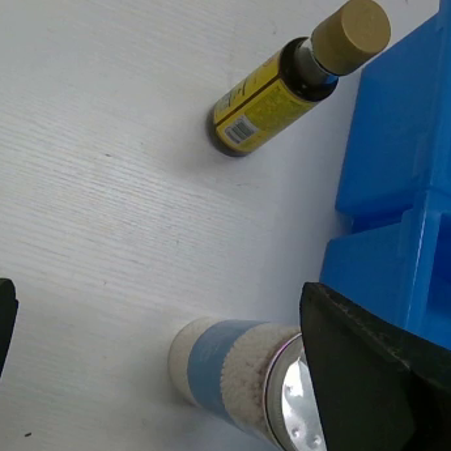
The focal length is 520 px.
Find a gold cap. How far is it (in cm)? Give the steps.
Position in the image: (356, 33)
Endpoints: (335, 14), (369, 59)
Size in pixels = √((369 - 335)² + (59 - 14)²) = 56 px
True size ≈ 2.6 cm
Distance = focal length · true size / size in pixels = 520 · 2.6 / 56 = 24.1 cm
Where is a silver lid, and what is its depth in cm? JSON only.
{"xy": [289, 394], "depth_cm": 20.4}
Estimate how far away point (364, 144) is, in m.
0.381
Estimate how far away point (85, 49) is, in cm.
35.4
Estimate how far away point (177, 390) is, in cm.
34.1
